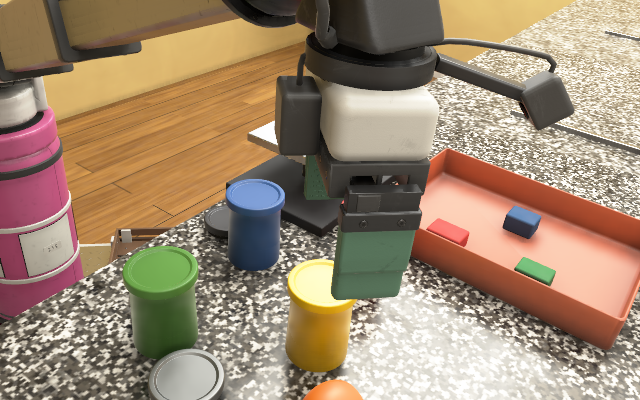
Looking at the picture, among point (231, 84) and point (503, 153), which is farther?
point (231, 84)

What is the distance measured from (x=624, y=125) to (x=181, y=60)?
290.1 cm

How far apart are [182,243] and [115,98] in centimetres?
279.5

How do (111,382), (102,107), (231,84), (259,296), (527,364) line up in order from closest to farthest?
1. (111,382)
2. (527,364)
3. (259,296)
4. (102,107)
5. (231,84)

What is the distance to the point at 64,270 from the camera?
1.371 m

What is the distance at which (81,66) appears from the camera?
116.02 inches

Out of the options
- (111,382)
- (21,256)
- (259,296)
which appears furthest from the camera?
(21,256)

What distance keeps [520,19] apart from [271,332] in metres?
3.518

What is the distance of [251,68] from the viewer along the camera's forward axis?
12.694ft

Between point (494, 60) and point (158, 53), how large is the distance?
8.030 ft

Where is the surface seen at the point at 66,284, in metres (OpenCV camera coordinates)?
(-0.625, 0.208, 1.392)

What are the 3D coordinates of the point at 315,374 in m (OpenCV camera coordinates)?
(-0.004, 0.160, 0.519)

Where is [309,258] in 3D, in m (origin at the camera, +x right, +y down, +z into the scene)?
(-0.012, 0.069, 0.662)

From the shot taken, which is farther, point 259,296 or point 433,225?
point 433,225

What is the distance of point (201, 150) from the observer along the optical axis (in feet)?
9.234

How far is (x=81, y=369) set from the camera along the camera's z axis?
501mm

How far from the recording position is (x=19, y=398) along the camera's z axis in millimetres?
471

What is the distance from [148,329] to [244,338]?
3.74 inches

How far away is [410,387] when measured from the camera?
0.516 m

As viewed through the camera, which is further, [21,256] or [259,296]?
[21,256]

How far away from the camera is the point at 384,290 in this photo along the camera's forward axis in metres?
0.316

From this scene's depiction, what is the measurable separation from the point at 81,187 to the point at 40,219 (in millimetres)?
1252

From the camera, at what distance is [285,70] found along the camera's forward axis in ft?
12.776
